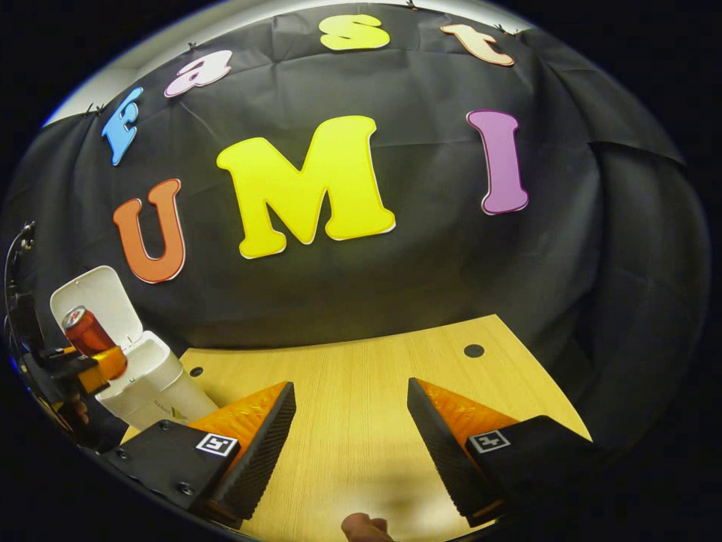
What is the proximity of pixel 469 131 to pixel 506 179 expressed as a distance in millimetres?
158

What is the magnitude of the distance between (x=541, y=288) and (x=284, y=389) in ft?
2.575

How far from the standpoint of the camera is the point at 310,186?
0.475 metres

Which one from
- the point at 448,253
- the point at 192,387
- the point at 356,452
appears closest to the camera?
the point at 192,387

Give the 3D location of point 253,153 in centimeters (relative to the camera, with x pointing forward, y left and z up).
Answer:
(43.8, 23.6, 29.9)

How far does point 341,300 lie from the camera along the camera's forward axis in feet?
1.963

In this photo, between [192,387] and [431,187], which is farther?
[431,187]

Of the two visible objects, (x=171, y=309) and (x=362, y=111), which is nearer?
(x=362, y=111)

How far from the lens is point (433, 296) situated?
61.3cm

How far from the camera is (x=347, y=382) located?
21.01 inches

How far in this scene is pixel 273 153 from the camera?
443mm

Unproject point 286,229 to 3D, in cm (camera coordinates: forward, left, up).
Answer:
(50.8, 16.5, 10.6)

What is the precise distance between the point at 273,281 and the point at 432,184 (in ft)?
1.488

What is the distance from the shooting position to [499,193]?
1.596 ft

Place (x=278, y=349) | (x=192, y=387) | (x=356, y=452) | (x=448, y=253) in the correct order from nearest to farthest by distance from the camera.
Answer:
(x=192, y=387) < (x=356, y=452) < (x=448, y=253) < (x=278, y=349)

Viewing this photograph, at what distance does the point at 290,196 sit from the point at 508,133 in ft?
1.859

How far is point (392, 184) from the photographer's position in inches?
18.97

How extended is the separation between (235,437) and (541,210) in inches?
29.47

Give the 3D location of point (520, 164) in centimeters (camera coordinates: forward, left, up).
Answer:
(45.2, -40.3, 30.7)

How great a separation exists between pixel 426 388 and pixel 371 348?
1.813 ft

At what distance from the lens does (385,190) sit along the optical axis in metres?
0.487

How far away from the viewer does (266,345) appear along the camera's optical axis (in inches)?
26.18

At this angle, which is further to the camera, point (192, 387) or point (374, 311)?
point (374, 311)
